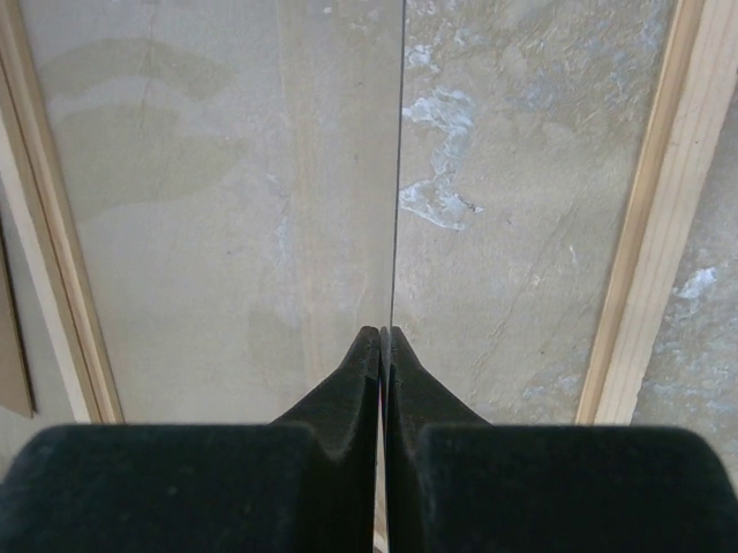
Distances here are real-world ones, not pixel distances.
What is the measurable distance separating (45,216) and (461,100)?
246 mm

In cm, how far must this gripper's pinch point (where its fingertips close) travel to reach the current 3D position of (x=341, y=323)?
11.8

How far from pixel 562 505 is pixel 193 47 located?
252 mm

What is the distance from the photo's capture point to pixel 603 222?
200mm

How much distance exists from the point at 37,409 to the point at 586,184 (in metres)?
0.429

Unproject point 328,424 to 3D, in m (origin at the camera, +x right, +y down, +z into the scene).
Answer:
(-0.006, 0.023, 0.077)

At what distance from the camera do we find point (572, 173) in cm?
19.7

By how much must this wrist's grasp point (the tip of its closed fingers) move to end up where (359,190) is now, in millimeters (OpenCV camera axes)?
(-8, -57, 83)

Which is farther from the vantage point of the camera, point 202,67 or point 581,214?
point 202,67

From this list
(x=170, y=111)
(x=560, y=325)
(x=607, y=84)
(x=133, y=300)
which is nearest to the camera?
(x=607, y=84)

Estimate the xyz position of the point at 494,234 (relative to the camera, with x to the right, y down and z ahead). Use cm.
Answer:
(5.5, -1.8, 21.8)

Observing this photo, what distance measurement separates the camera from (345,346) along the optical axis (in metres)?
0.271

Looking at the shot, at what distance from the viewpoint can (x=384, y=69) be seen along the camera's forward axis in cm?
20.7

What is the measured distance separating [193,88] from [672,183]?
0.697ft

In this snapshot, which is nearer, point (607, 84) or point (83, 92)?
point (607, 84)

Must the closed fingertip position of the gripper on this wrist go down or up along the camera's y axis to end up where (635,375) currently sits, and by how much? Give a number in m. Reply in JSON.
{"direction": "down", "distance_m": 0.024}

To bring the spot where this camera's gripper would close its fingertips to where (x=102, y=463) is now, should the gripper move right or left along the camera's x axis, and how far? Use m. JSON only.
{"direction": "left", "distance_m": 0.021}

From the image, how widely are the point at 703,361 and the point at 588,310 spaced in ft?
0.173

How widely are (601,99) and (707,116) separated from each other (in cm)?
3.6

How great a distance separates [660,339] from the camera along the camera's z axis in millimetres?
213

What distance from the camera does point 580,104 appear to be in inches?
7.35

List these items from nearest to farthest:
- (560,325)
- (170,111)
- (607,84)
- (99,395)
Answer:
1. (607,84)
2. (560,325)
3. (170,111)
4. (99,395)

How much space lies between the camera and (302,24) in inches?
8.31

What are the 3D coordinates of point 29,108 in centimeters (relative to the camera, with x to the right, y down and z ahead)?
(-18.3, -9.0, 27.4)

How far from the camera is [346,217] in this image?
0.240m

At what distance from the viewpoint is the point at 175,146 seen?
0.257m

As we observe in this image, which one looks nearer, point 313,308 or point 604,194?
point 604,194
